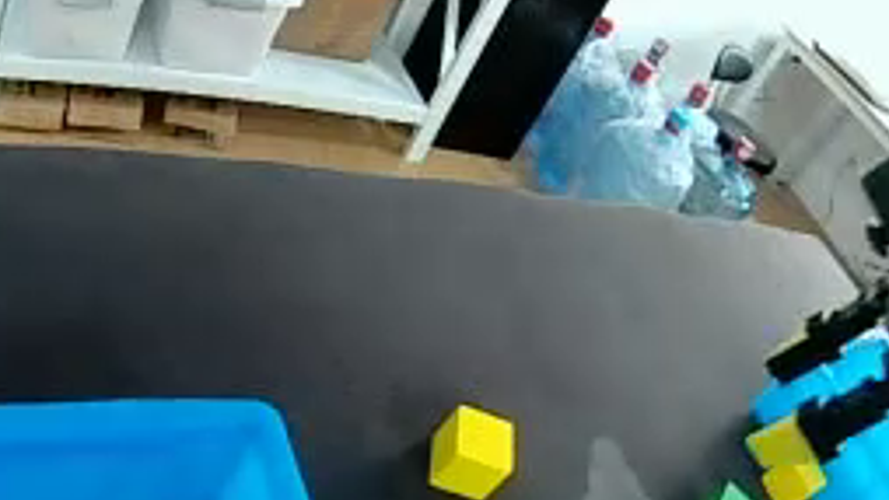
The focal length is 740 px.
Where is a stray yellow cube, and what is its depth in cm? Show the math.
Location: (470, 456)
Opposite edges: (459, 495), (487, 412)
Size in pixels = sqrt((487 - 459)^2 + (495 - 412)^2) = 88 px
Real size: about 4.2 cm
Depth = focal length * real size / size in pixels = 740 * 4.2 / 88 = 35.3 cm
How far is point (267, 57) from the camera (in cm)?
166.0
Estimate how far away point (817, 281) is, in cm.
75.1
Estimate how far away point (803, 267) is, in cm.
76.0
